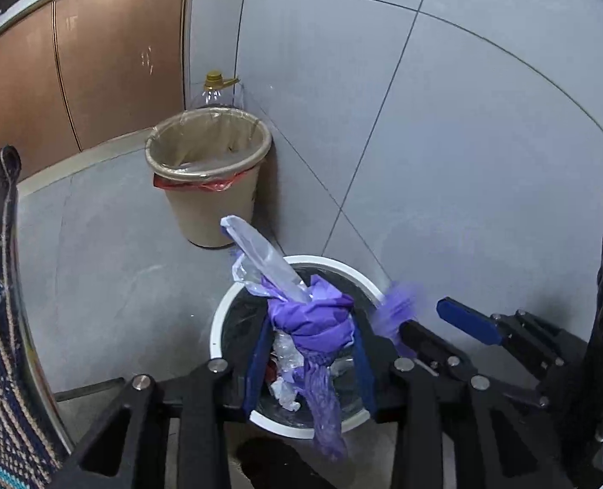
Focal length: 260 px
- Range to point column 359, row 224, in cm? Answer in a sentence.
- The distance from the camera to point column 359, row 224 is 36.8cm.
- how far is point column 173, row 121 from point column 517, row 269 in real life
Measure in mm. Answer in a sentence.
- In the real scene, point column 517, row 269 and point column 173, row 121 are separated by 682mm, point to point.
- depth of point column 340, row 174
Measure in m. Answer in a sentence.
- In this image, the depth of point column 340, row 174 is roughly 0.372m.
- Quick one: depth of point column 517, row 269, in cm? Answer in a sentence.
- Along the camera's viewing axis, point column 517, row 269 is 16.9cm out.
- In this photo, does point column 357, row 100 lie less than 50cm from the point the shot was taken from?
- yes
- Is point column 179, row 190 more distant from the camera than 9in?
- yes
